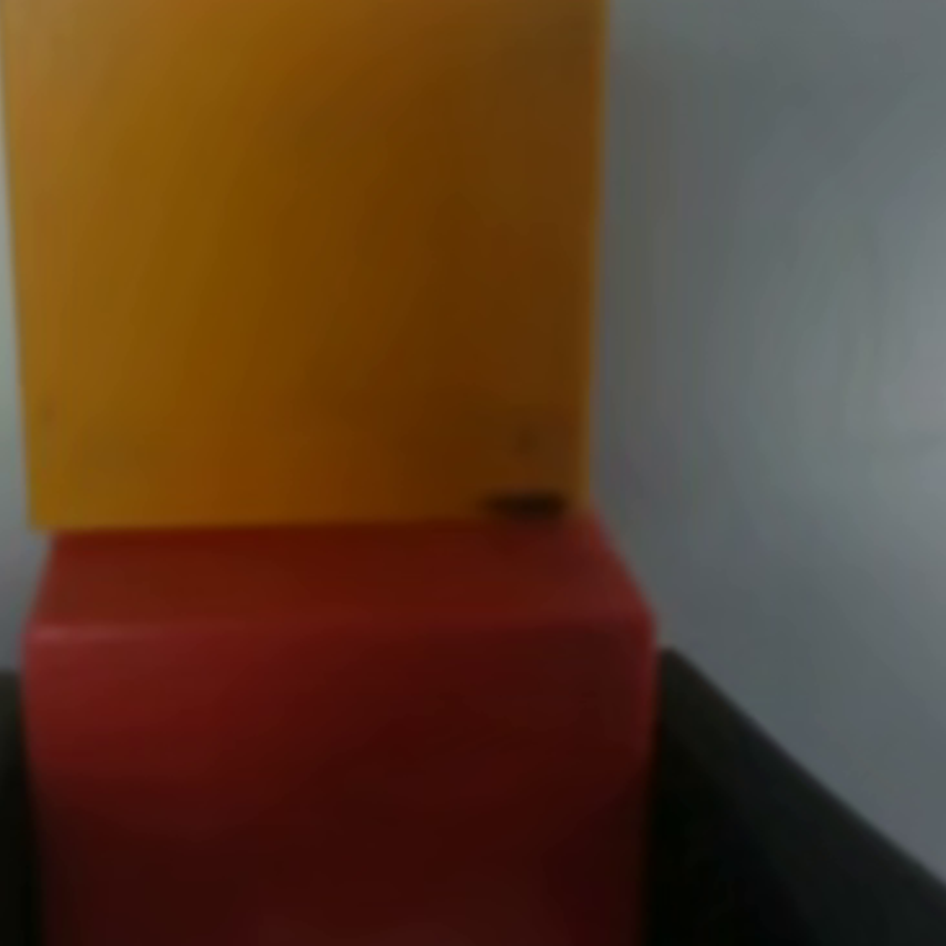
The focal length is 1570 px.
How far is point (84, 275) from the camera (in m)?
0.111
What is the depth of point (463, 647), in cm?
11.3
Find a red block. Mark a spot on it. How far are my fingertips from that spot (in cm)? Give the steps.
Where the fingertips would meet: pixel (296, 738), depth ≈ 12.0 cm
Red block: pixel (347, 745), depth ≈ 11.3 cm
Forward = object depth − fingertip depth = 11.3 − 12.0 = -0.7 cm
Right of the fingertips ≈ 0.4 cm
Down from the fingertips ≈ -0.1 cm
Straight-line distance = √(forward² + right² + down²) = √((-0.7)² + 0.4² + (-0.1)²) = 0.8 cm
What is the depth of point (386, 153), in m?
0.110
